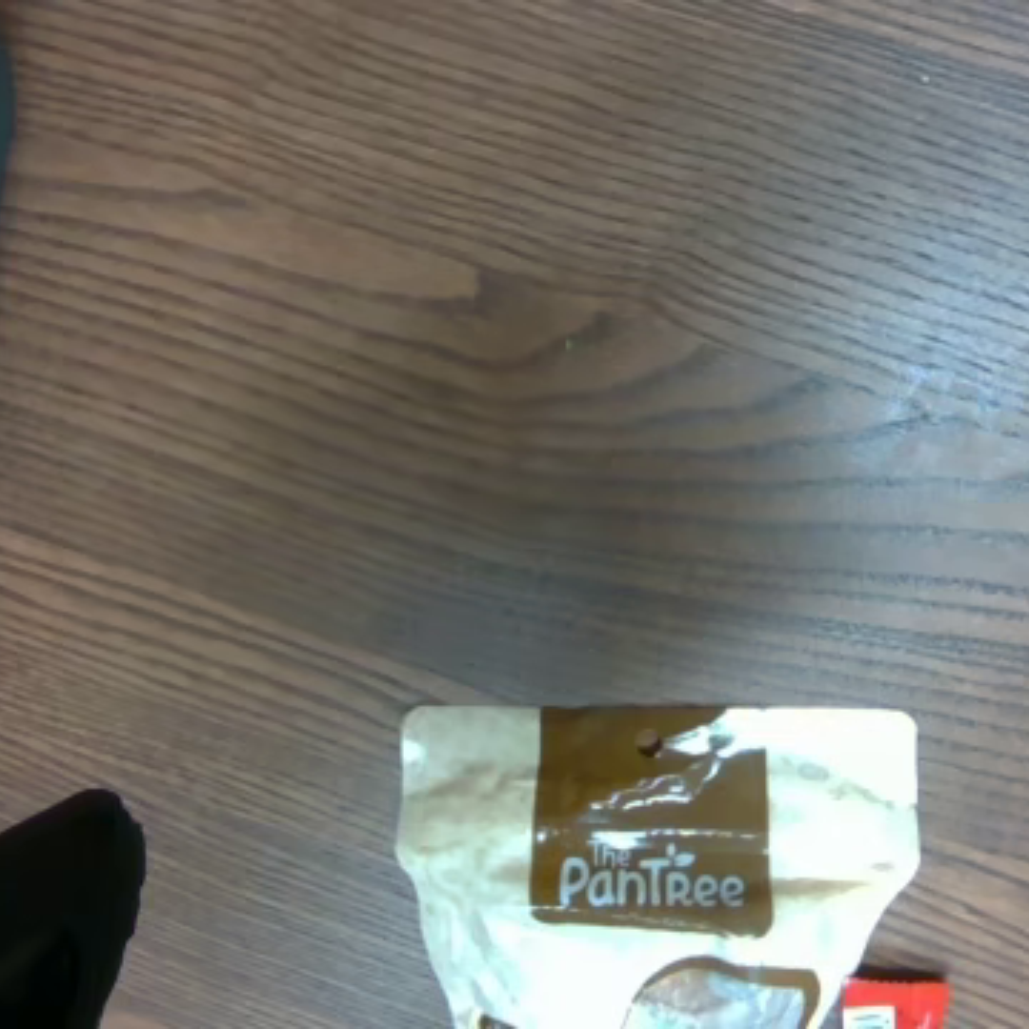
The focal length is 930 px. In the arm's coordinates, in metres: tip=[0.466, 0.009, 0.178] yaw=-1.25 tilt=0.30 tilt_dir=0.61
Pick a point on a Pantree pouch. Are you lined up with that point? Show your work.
Pantree pouch: pixel (658, 853)
Going straight down, the gripper lands at: (668, 530)
Offset right in the image ≈ -0.001 m
Offset up in the image ≈ -0.094 m
Image right, in the arm's axes = (cos(yaw), sin(yaw)) = (cos(-1.25), sin(-1.25)) = (0.315, -0.949)
Image up, in the arm's axes = (-sin(yaw), cos(yaw)) = (0.949, 0.315)
Move = offset right × image right + offset up × image up = -0.001 × (0.315, -0.949) + (-0.094) × (0.949, 0.315) = (-0.090, -0.029) m
Goal = tip + move = (0.466, 0.009) + (-0.090, -0.029) = (0.376, -0.020) m
Distance to move = √((-0.090)² + (-0.029)²) = 0.095 m
Lined up (within 0.02 m)? 0.095 ≥ 0.02, so no
